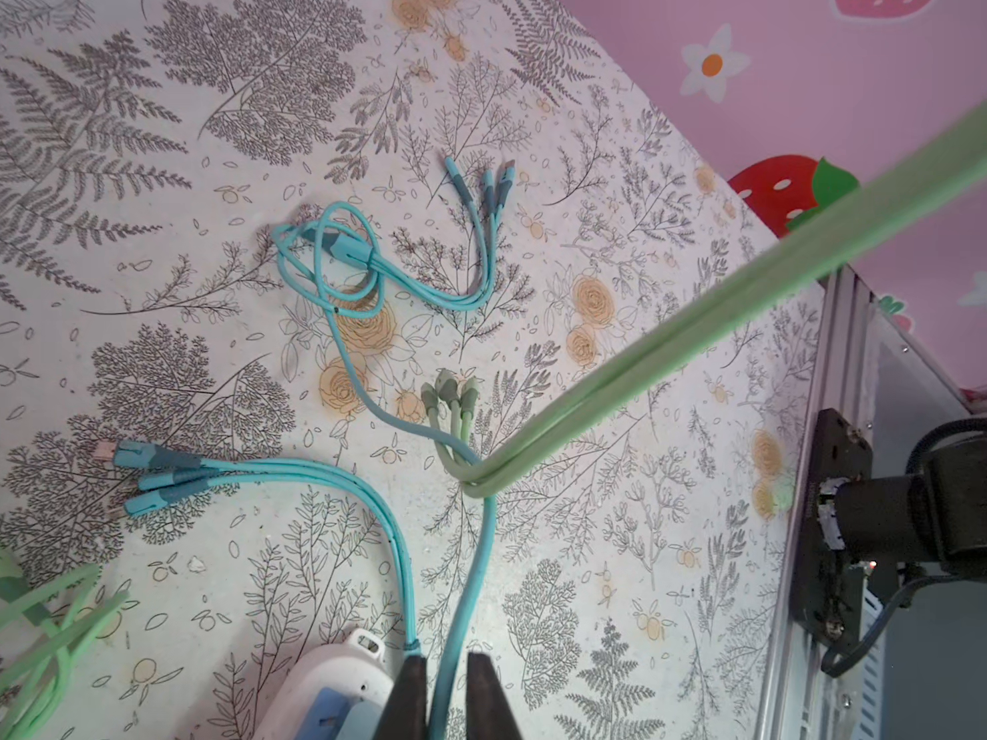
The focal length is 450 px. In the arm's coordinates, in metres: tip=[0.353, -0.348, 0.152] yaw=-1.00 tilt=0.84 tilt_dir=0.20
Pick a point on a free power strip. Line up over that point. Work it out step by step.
Free power strip: at (343, 666)
Going straight down, the gripper lands at: (335, 619)
Offset right in the picture ≈ 0.000 m
Offset up in the picture ≈ -0.015 m
Picture right, in the arm's axes = (cos(yaw), sin(yaw)) = (cos(-1.00), sin(-1.00)) = (0.540, -0.841)
Picture up, in the arm's axes = (-sin(yaw), cos(yaw)) = (0.841, 0.540)
Move = offset right · picture right + offset up · picture up = 0.000 · (0.540, -0.841) + (-0.015) · (0.841, 0.540) = (-0.013, -0.008) m
Target = tip + move = (0.353, -0.348) + (-0.013, -0.008) = (0.340, -0.356) m
Length of the move = √((-0.013)² + (-0.008)²) = 0.015 m
Lined up before the move (within 0.02 m)? 0.015 < 0.02, so yes
